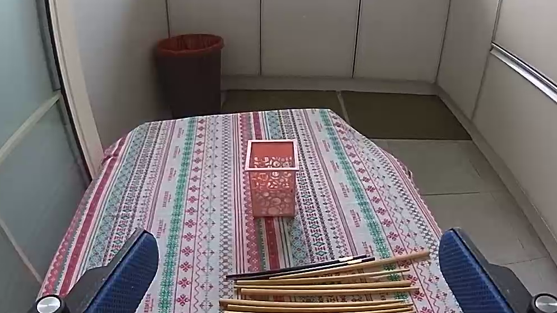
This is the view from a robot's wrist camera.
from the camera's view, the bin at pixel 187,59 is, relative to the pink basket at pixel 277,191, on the left.
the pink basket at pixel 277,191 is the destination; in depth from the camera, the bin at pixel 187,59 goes closer
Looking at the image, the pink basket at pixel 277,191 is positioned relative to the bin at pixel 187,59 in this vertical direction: down.
